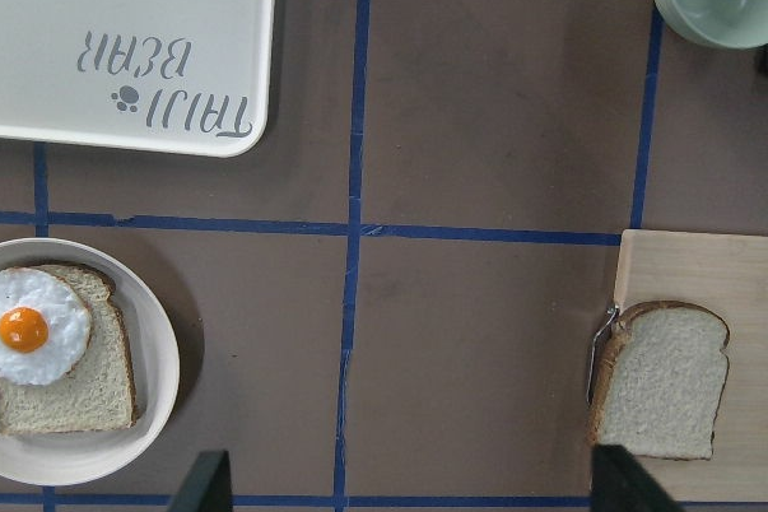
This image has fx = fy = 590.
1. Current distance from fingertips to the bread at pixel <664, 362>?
About 40.5 cm.
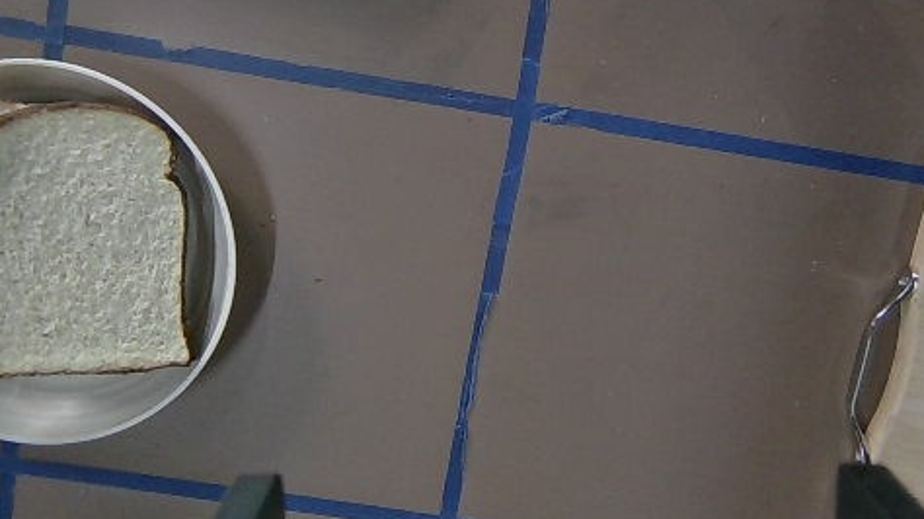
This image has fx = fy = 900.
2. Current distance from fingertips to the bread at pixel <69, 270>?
About 36.2 cm.
